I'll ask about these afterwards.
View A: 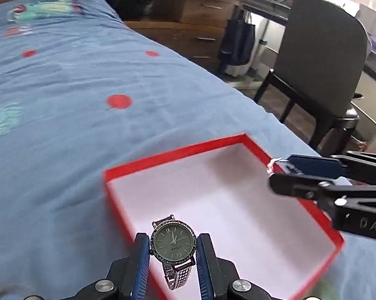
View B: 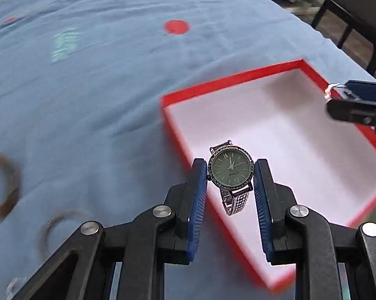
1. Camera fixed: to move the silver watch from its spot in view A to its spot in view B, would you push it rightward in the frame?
Yes
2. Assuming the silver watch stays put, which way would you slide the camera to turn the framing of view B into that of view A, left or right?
Right
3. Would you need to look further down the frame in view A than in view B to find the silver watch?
Yes
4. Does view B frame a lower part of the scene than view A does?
Yes
